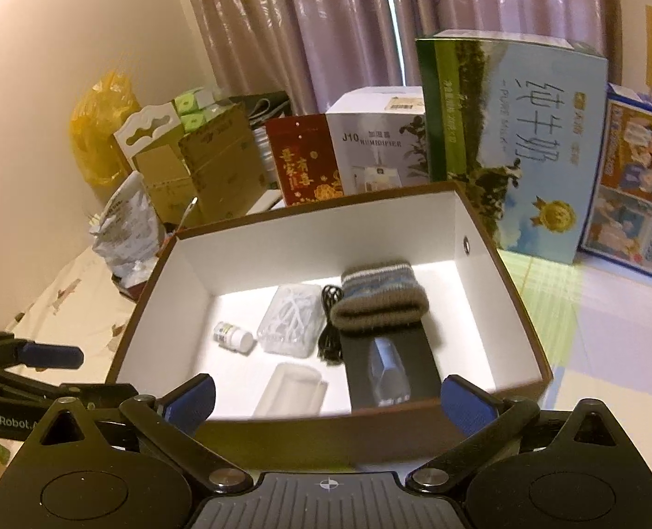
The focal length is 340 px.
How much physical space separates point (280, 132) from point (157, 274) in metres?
0.272

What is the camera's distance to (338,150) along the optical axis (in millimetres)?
458

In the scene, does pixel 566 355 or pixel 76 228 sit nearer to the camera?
pixel 566 355

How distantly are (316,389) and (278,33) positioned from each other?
4.843ft

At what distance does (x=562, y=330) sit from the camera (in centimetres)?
31.4

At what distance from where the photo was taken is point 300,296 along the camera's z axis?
0.404 meters

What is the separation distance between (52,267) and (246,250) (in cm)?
144.0

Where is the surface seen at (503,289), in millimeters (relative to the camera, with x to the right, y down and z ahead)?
(141, 17, 249)

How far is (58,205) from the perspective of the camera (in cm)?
121.4

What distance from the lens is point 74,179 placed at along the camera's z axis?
1253 millimetres

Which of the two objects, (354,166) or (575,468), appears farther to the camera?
(354,166)

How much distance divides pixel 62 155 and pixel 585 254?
1.779 meters

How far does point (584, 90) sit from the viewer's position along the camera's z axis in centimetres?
23.7

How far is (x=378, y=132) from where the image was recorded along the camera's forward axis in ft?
1.340

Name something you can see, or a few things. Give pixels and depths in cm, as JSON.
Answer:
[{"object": "tall green-blue milk carton", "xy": [514, 144], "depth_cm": 32.2}, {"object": "dark red gold-printed carton", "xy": [303, 166], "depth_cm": 51.8}, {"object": "white humidifier box", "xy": [378, 152], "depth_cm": 42.9}]

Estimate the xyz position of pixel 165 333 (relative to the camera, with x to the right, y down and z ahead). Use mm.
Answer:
(-178, 74, 351)

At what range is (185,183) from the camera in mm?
1062

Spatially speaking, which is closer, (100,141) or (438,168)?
(438,168)
